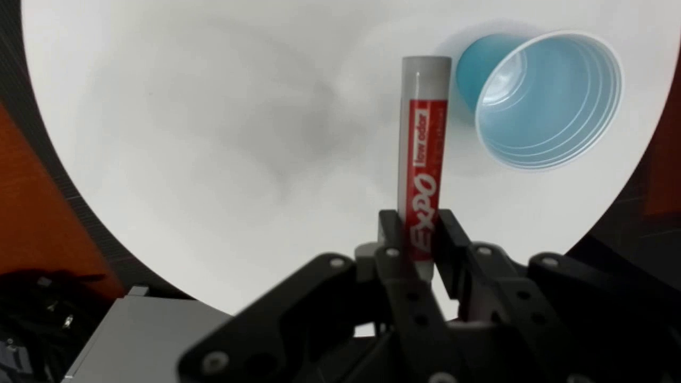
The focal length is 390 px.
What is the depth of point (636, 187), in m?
1.37
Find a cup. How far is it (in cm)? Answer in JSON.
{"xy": [554, 101], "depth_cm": 32.0}
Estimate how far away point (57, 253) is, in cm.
135.4
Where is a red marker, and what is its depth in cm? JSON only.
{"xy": [424, 133], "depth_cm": 14.4}
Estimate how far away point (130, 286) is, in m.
1.44
